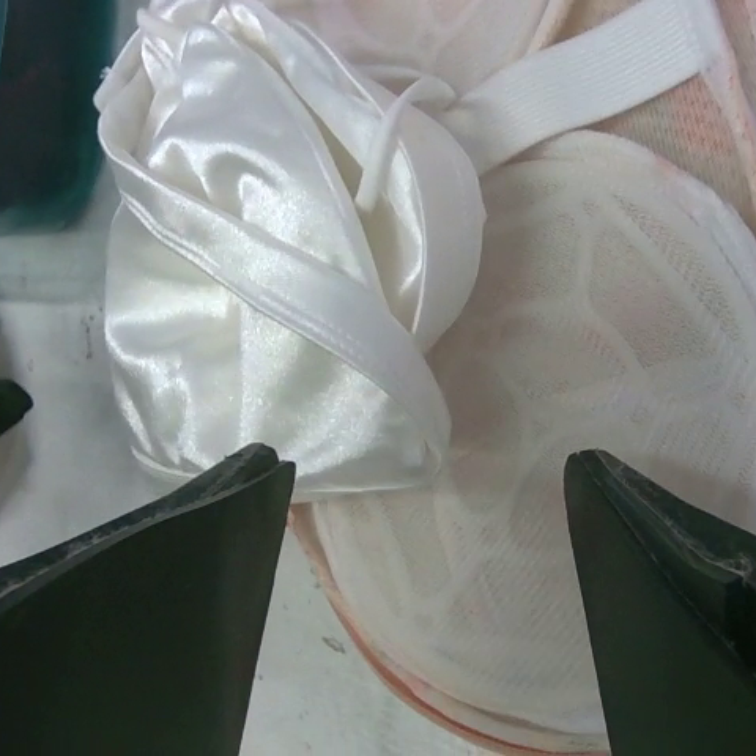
hand lateral shift for the white elastic strap located at (x=626, y=62) (m; use signs: + is right):
+0.048
